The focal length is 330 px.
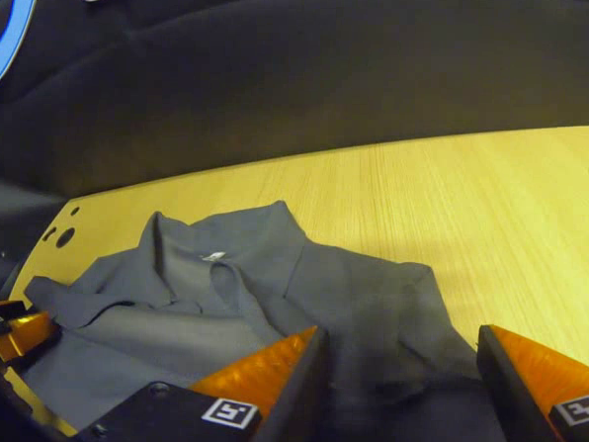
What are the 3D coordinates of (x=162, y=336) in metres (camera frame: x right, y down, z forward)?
(-0.124, 0.111, 0.245)

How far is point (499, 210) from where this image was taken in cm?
25.7

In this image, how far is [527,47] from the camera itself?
23.1 cm

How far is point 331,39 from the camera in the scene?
27.0 centimetres

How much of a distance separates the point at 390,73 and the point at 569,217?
0.841ft

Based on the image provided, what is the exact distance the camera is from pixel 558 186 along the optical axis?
249 millimetres

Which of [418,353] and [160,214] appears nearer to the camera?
[418,353]

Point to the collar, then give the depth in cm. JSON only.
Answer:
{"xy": [203, 250], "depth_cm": 33.1}

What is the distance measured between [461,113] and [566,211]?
19.3 cm

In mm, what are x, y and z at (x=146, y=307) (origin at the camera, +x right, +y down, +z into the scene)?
(-161, 99, 295)

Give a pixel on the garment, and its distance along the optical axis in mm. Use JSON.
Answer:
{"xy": [230, 301], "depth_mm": 267}

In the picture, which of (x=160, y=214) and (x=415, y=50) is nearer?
(x=415, y=50)

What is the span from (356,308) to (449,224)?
12.9cm

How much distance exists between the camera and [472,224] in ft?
0.837

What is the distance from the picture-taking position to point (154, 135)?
0.402 m

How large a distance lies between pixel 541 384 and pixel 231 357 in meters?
0.207

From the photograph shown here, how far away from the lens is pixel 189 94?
1.119 ft

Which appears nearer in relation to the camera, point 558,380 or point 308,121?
point 558,380

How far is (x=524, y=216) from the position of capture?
23.9 centimetres
